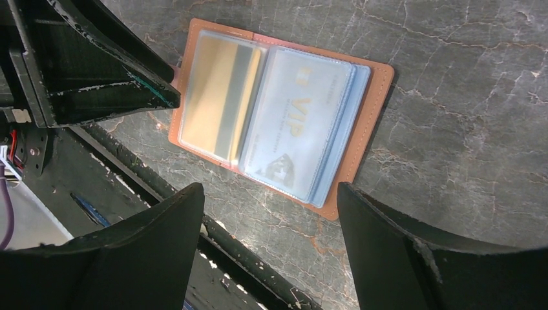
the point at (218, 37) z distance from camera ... 21.1 cm
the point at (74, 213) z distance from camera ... 33.3 cm
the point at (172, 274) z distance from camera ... 10.1 cm
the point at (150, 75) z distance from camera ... 18.7 cm
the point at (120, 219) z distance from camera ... 30.1 cm
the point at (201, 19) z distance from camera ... 22.5 cm
